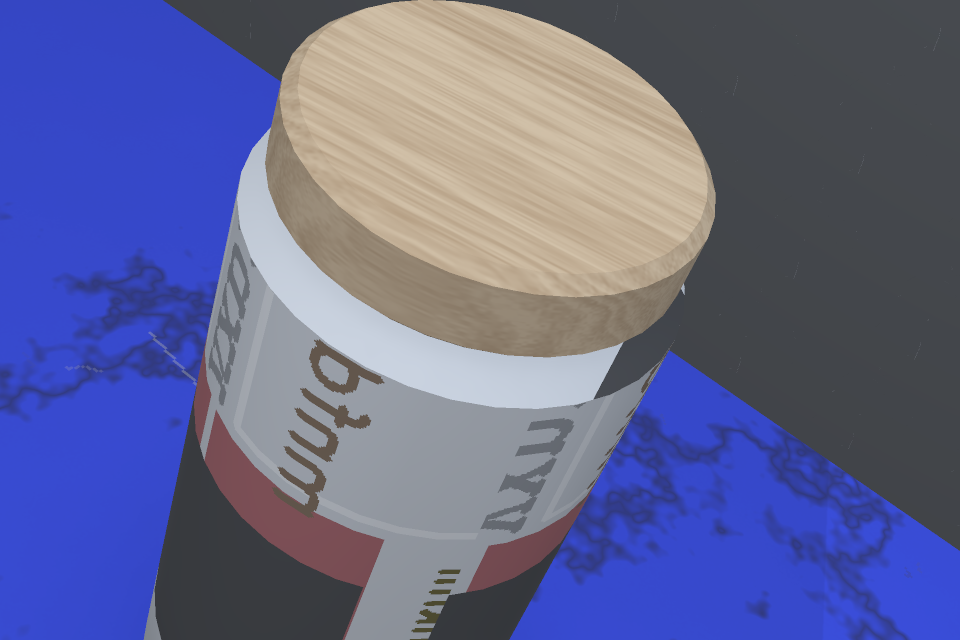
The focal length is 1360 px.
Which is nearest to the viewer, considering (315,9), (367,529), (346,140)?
(346,140)

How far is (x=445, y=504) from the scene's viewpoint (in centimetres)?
18.8

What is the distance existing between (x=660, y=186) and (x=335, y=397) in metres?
0.052

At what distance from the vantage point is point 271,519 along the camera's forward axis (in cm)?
20.0

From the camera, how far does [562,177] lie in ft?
0.587

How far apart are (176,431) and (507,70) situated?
0.512 feet

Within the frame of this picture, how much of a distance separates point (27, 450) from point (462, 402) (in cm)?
16.2

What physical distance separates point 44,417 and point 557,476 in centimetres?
16.0

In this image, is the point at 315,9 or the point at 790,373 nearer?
the point at 790,373

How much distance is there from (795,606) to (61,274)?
200mm

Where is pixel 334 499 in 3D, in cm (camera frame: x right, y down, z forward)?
(-2.0, 2.5, 19.1)

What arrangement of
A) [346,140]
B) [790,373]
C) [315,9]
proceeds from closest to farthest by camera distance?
[346,140], [790,373], [315,9]

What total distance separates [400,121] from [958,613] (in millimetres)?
237

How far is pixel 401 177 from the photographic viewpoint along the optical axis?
16.9 cm

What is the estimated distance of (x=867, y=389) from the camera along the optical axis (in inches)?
24.25

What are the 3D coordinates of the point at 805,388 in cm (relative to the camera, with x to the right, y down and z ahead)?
(15.2, 3.2, 63.5)

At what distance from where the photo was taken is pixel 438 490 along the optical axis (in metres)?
0.186

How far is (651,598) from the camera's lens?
1.053 feet

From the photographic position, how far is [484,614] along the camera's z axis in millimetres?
216

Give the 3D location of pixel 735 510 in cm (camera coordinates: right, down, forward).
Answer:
(6.6, 4.9, 34.9)

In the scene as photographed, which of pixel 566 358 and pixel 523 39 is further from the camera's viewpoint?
pixel 523 39

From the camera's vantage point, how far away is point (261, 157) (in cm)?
19.3

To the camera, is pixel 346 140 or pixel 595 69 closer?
pixel 346 140
